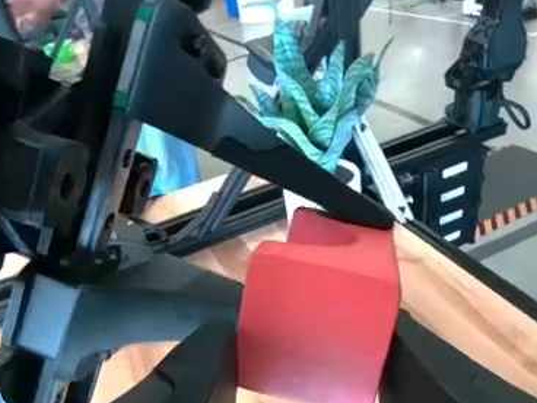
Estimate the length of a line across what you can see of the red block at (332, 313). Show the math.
Physical size ≈ 2.9 cm
Edges: (243, 290), (393, 329)
Size in pixels = √((393 − 243)² + (329 − 290)²) = 155 px
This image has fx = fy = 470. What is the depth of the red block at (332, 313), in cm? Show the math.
Depth = focal length × physical size / size in pixels = 470 × 2.9 / 155 = 8.8 cm
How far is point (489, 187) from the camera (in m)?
2.248
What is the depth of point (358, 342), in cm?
8.9
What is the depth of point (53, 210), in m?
0.117
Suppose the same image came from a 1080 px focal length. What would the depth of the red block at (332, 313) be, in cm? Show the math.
Depth = focal length × physical size / size in pixels = 1080 × 2.9 / 155 = 20.2 cm
